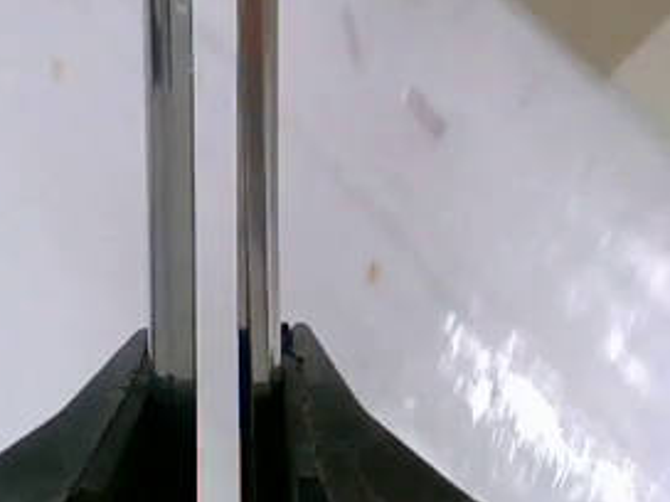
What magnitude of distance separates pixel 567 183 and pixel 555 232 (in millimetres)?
16

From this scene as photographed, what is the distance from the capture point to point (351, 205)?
34.3cm

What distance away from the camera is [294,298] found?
1.206 feet

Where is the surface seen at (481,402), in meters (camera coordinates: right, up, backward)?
(0.049, -0.051, -0.339)

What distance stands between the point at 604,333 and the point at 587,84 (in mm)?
77

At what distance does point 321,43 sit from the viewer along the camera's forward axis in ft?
1.079

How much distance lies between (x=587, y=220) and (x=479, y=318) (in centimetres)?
5.2

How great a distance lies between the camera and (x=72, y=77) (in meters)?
0.398

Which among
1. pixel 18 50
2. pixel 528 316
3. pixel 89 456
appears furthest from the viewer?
pixel 18 50

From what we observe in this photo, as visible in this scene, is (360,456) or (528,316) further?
(528,316)

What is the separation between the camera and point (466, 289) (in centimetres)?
32.9

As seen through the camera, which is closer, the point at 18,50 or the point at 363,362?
the point at 363,362

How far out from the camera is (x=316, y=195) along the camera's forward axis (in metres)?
0.349

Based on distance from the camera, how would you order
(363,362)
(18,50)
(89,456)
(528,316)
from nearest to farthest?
(89,456) → (528,316) → (363,362) → (18,50)

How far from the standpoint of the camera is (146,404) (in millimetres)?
107

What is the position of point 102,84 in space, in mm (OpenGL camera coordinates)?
(-96, 68, -391)

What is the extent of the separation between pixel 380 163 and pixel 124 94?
11.8 centimetres

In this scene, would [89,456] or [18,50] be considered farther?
[18,50]

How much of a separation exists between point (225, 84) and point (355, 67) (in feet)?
0.176

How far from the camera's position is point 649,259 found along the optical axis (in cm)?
29.4

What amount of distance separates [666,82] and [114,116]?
21.6cm

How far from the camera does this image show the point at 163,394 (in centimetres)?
11.1

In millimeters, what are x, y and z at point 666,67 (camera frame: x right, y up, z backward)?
(91, 51, -275)
